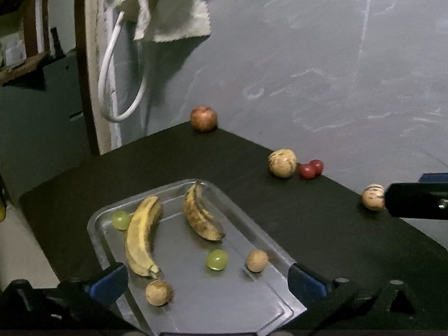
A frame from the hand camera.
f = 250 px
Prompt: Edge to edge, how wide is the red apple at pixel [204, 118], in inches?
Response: 2.5 inches

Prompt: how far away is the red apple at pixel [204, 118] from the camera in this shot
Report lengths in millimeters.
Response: 556 millimeters

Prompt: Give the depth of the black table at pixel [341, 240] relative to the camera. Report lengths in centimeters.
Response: 35.0 centimeters

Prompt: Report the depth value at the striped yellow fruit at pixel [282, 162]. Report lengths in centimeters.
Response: 43.0 centimeters

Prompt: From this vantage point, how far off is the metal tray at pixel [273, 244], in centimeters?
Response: 31.8 centimeters

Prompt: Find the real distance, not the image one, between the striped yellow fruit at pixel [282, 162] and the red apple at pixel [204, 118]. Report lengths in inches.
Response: 8.9 inches

